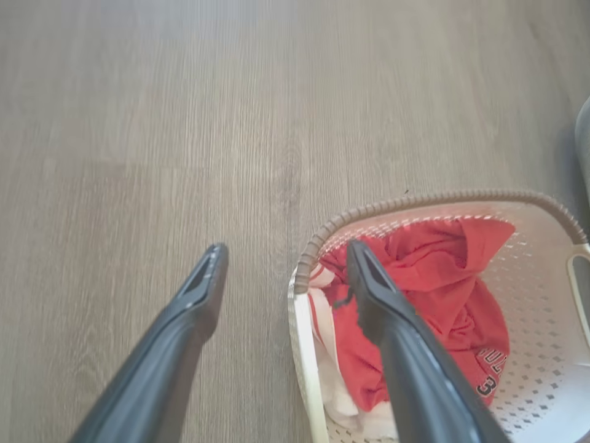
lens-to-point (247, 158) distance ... 0.387m
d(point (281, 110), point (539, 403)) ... 0.448m
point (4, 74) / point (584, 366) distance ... 0.717m
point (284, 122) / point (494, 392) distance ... 0.415m
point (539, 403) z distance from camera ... 0.298m
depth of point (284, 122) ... 0.412m
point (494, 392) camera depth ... 0.337m
